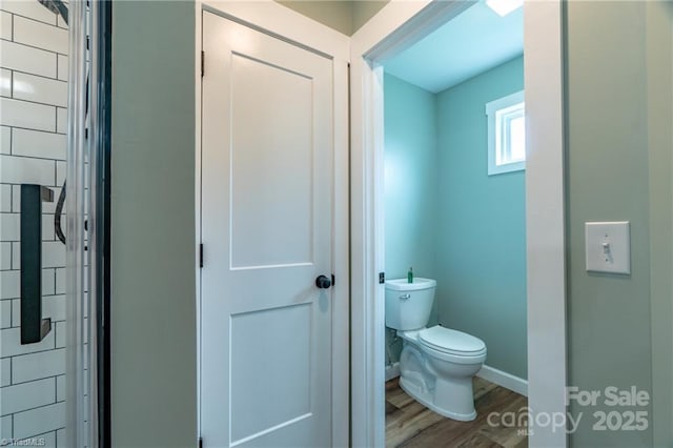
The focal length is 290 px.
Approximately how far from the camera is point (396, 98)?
2328 mm

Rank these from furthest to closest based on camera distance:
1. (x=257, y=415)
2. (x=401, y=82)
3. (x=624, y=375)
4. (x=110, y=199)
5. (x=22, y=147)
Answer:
1. (x=401, y=82)
2. (x=257, y=415)
3. (x=22, y=147)
4. (x=624, y=375)
5. (x=110, y=199)

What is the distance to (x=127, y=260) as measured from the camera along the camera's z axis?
0.35 m

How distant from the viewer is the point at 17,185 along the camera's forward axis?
0.83m

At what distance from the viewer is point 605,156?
2.24 ft

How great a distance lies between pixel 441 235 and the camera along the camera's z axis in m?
2.56

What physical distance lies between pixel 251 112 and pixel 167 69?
88 cm

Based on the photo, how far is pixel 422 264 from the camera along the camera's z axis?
2.46 m

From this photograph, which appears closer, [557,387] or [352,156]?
[557,387]

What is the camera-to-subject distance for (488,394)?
203cm

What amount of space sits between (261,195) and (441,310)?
203 cm

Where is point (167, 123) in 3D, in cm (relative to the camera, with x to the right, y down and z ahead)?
(-22, -13, 37)

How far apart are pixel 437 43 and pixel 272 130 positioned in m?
1.39

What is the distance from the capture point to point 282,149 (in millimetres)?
1271

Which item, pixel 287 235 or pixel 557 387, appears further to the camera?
pixel 287 235

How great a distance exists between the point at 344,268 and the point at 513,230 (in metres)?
1.39

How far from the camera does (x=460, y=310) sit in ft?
7.90

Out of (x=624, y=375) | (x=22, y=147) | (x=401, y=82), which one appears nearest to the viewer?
(x=624, y=375)

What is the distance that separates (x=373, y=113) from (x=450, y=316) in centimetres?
190

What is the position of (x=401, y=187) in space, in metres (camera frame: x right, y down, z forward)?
(0.53, -0.30, 2.34)

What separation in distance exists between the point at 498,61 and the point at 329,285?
206 centimetres

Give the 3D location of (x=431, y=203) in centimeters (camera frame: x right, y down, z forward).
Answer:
(85, -18, 255)

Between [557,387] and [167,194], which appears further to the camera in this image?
[557,387]
